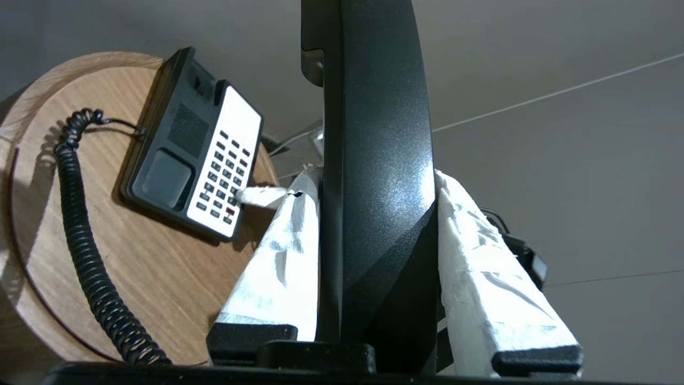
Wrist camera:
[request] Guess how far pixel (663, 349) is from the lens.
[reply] 27.7 in
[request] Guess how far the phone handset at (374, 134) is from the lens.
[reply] 4.2 in
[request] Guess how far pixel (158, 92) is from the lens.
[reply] 16.5 in
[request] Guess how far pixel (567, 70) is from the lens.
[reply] 32.0 in
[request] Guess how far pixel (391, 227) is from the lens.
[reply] 3.9 in
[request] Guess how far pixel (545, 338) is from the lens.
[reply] 2.5 in
